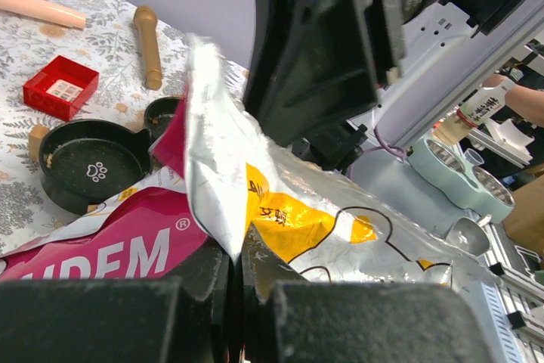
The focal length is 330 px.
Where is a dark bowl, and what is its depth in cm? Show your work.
Pixel: (94, 153)
Edge pixels: (43, 187), (133, 132)
Size in pixels = √((133 - 43)² + (187 - 132)²) = 105 px
True size ≈ 13.0 cm
Depth = focal length × true size / size in pixels = 330 × 13.0 / 105 = 40.9 cm
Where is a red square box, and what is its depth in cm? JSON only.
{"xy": [44, 90], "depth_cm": 48.1}
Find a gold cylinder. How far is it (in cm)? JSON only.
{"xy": [144, 18], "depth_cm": 66.4}
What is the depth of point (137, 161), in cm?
44.5
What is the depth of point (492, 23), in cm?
42.1
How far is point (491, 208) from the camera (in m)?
0.802
